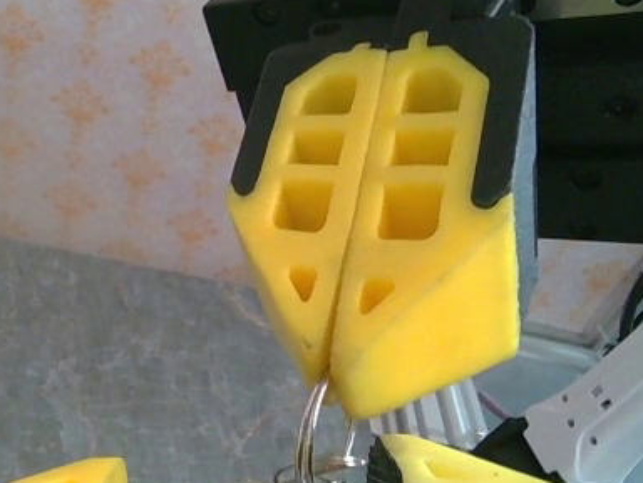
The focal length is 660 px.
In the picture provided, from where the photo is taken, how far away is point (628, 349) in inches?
18.55

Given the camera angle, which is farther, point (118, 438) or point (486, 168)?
point (118, 438)

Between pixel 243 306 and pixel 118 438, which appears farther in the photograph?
pixel 243 306

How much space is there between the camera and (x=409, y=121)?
0.385 feet

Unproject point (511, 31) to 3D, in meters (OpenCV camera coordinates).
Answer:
(0.033, -0.037, 0.120)

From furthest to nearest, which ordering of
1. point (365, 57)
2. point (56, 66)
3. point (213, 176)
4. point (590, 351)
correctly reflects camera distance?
point (590, 351), point (213, 176), point (56, 66), point (365, 57)

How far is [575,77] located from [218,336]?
0.576 m

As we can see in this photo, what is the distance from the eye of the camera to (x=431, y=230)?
11.4 cm

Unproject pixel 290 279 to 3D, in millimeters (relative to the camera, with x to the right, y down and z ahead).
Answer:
(-5, 6, 109)

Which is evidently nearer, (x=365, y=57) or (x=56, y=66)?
(x=365, y=57)

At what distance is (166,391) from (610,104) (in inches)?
20.84

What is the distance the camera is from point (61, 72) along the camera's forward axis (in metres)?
0.624

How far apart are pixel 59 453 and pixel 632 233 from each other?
1.615 ft

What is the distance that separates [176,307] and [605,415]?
0.413 meters

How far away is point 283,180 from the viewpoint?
0.119 m

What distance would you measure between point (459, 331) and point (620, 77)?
0.072 m

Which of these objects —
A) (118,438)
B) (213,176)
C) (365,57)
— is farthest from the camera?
(213,176)

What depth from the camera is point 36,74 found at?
0.623 m

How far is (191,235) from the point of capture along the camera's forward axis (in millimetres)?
759

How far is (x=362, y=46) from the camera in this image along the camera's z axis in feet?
0.427

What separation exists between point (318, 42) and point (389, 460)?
8.5 centimetres

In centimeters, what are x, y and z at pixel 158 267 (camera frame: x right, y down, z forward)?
(-19.8, 3.2, 78.4)

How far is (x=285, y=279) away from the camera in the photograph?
109 mm
